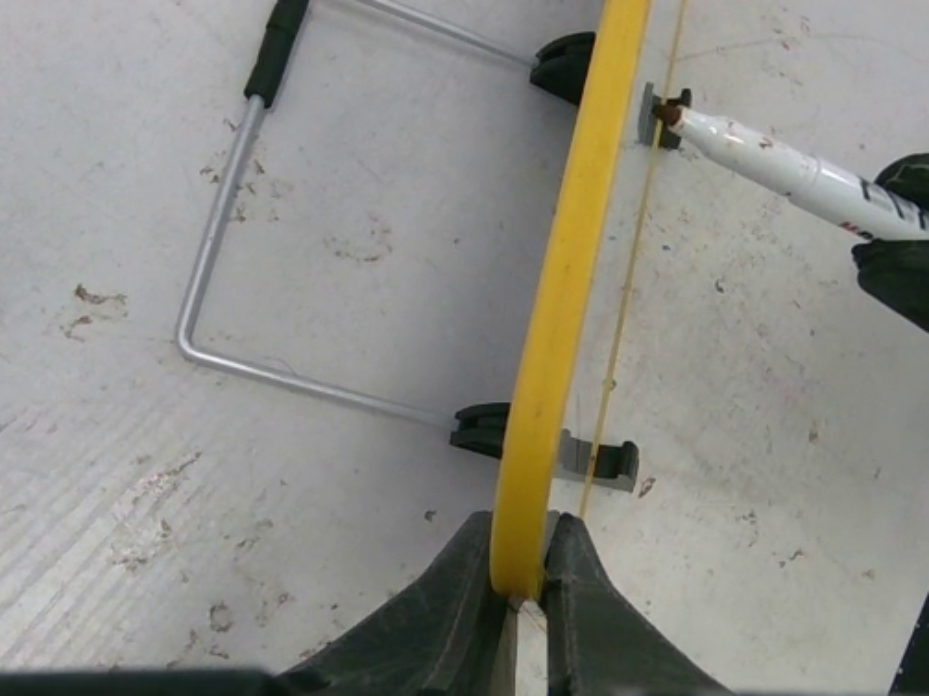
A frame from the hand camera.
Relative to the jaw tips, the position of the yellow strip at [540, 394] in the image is higher.
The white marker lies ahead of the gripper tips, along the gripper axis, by 5.0 centimetres.
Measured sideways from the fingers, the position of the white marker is 5.8 centimetres to the right.
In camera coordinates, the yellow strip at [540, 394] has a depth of 9.2 centimetres.
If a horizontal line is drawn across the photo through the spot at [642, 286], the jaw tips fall below it.
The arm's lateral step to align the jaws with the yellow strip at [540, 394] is 0.4 centimetres to the right.
